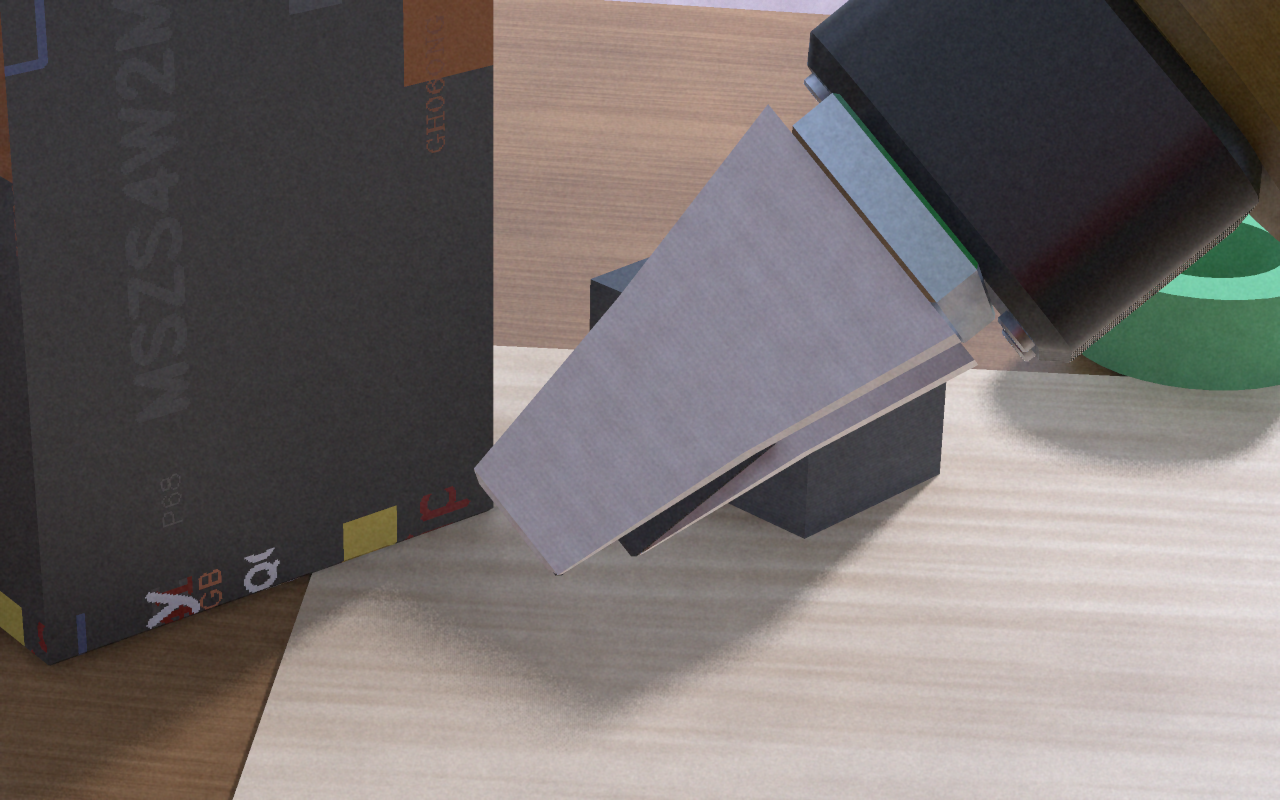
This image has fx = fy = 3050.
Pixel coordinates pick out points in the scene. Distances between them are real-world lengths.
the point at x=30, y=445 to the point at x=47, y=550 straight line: 1.9 cm.
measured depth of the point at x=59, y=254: 45.7 cm.
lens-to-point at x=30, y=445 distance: 46.6 cm.
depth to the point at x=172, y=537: 49.0 cm.
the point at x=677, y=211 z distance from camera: 66.5 cm.
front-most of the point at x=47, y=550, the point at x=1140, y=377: The point at x=47, y=550.
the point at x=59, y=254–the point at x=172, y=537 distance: 5.6 cm.
